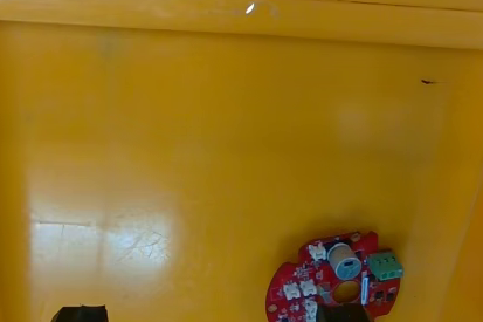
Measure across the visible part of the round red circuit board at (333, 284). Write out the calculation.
Actual size ≈ 8.9 cm
Edges: (267, 316), (395, 255)
Size in pixels = √((395 − 267)² + (316 − 255)²) = 142 px
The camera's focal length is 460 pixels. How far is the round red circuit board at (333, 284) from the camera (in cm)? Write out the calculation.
Distance from the camera = focal length × actual size / size in pixels = 460 × 8.9 / 142 = 28.8 cm
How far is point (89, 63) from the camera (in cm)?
24.8
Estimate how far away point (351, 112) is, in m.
0.259
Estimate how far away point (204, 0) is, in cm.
17.5
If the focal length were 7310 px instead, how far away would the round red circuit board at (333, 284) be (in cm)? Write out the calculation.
Distance from the camera = focal length × actual size / size in pixels = 7310 × 8.9 / 142 = 458.2 cm
